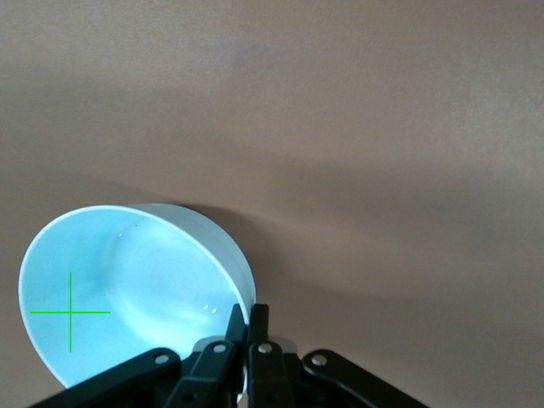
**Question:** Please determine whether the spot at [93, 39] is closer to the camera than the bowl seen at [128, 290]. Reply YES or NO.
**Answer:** YES

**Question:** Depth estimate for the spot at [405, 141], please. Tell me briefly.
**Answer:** Roughly 174 mm from the viewpoint.

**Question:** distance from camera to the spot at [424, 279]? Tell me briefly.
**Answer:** Around 194 mm.

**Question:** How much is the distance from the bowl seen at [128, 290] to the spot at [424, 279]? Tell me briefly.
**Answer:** Best guess: 180 mm.

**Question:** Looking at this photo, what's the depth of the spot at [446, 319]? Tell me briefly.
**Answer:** About 200 mm.

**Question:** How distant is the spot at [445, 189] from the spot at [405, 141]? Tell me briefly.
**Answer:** approx 36 mm

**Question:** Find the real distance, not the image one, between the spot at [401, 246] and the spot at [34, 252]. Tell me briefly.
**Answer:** I'd say 189 mm.

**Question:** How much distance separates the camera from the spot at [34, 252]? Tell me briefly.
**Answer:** Somewhere near 151 mm.

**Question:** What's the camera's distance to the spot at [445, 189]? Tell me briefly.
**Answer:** About 179 mm from the camera.

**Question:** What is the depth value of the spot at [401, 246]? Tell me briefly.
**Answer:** Somewhere near 190 mm.

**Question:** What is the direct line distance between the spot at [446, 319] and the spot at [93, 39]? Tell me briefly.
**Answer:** Somewhere around 257 mm.

